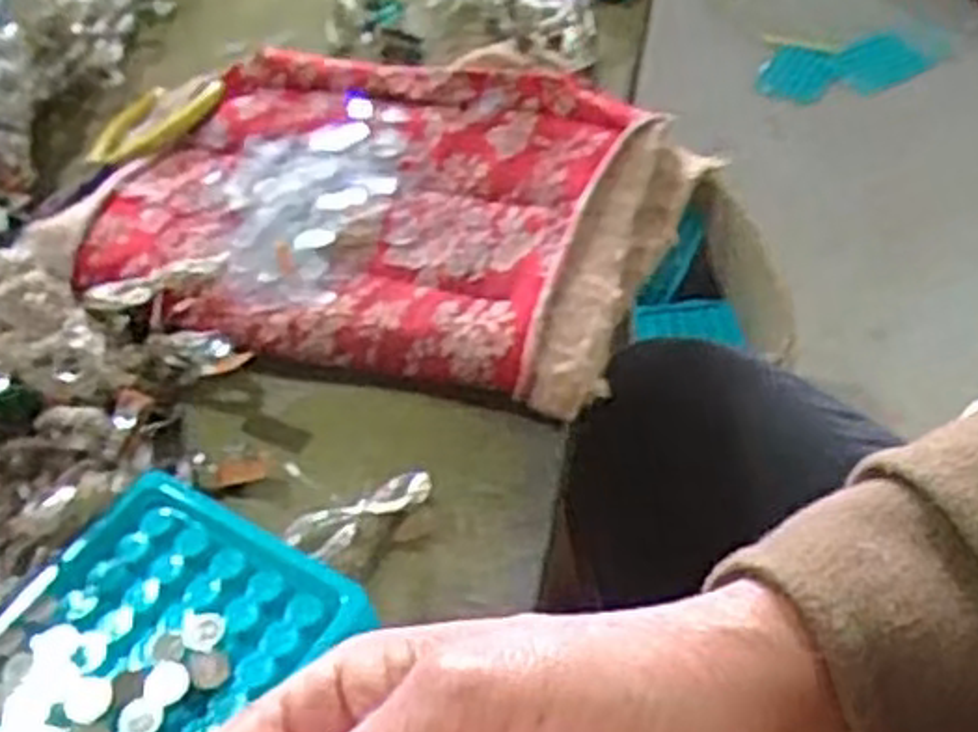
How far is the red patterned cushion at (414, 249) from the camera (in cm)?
47.5
